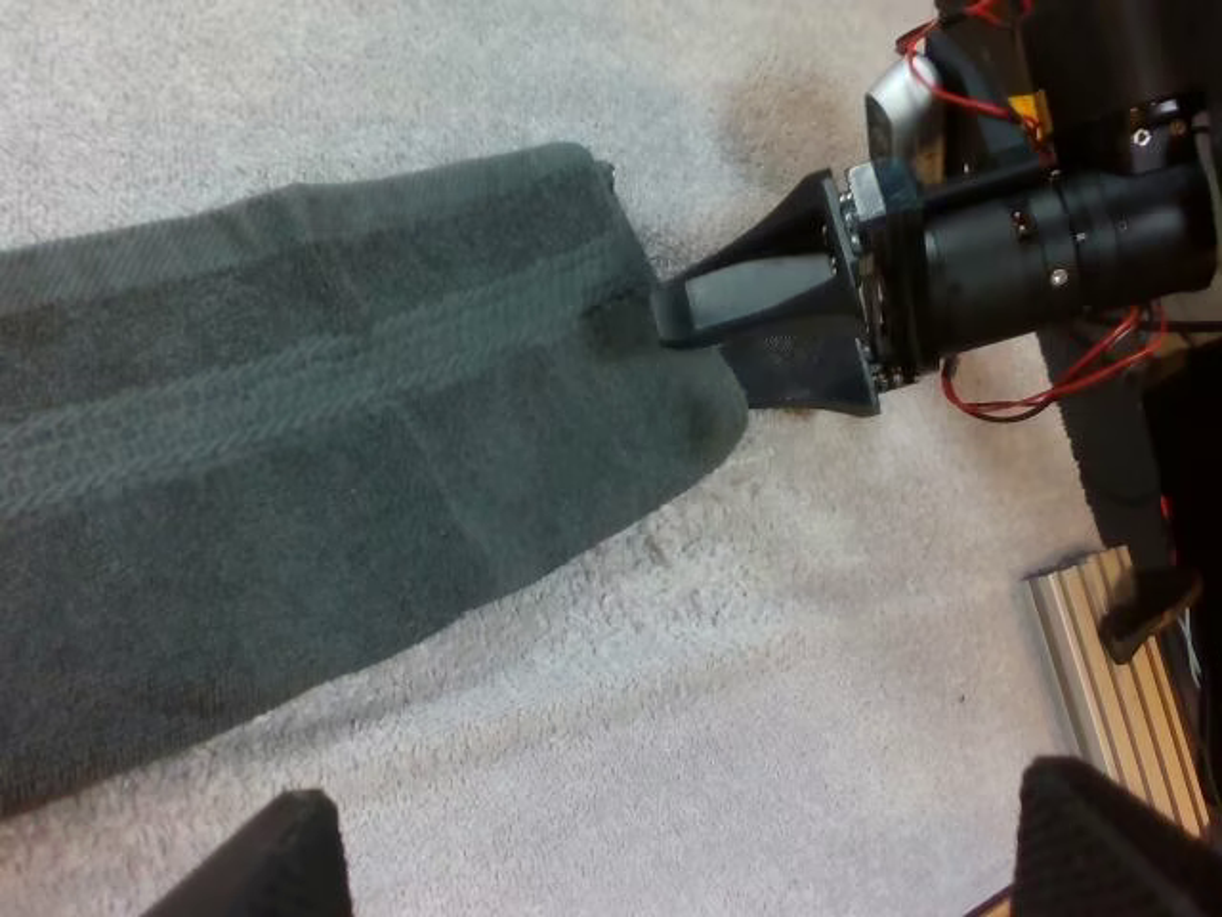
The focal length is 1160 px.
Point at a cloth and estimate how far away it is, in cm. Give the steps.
Location: (316, 419)
Opposite edges: (223, 211), (390, 654)
Size in pixels = √((390 − 223)² + (654 − 211)²) = 473 px
Actual size ≈ 13.5 cm
Distance = focal length × actual size ÷ size in pixels = 1160 × 13.5 ÷ 473 = 33.1 cm
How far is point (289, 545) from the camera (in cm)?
32.7
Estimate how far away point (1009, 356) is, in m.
0.610
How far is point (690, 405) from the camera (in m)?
0.440
